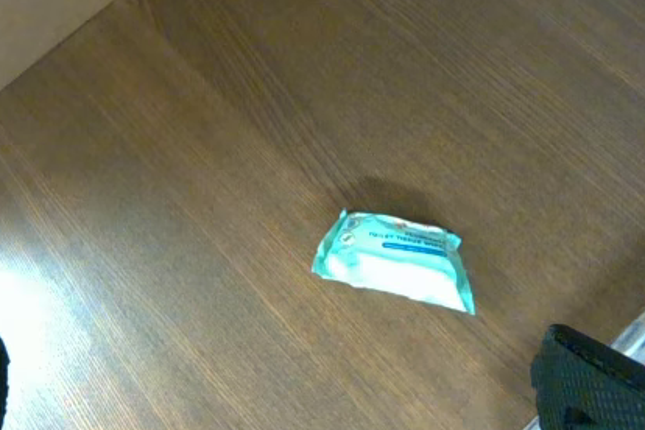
The TCP must translate sideways to align with the teal wipes packet, by eight centimetres to the right.
The forward offset of the teal wipes packet from the gripper's fingertips along the approach axis is twenty-five centimetres.
